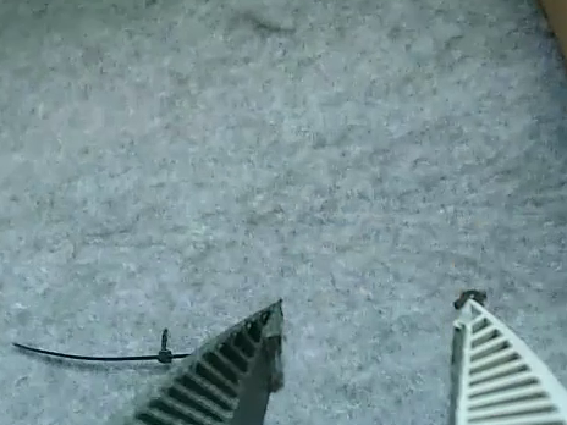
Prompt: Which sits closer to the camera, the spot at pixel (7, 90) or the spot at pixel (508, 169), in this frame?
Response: spot at pixel (508, 169)

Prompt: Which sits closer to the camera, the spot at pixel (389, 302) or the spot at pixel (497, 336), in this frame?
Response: spot at pixel (497, 336)

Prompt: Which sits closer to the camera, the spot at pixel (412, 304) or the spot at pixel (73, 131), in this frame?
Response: spot at pixel (412, 304)

